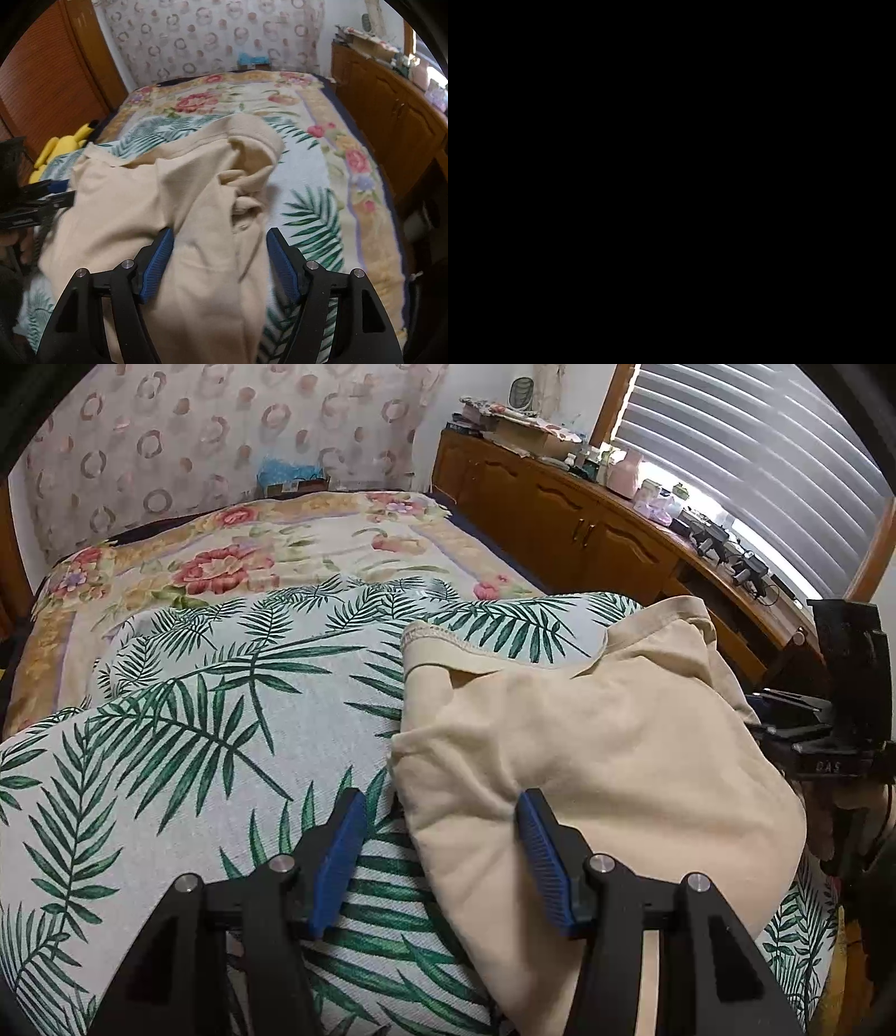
Input: For this image, determine the depth of the garment at x=156, y=202. Roughly is fine.
Output: Looks like 5 inches.
Input: quick q: the spot at x=314, y=271 under 2 inches from the cam? Yes or no?
Output: No.
Input: From the camera, how far is the spot at x=233, y=37? Roughly is fine.
Output: Depth: 49 inches.
Input: Looking at this photo, what's the depth of the spot at x=91, y=256? Roughly is fine.
Output: It's 4 inches away.
Input: Which of the spot at x=288, y=323 and the spot at x=312, y=59 is at the greater distance from the camera?
Output: The spot at x=312, y=59 is the more distant one.
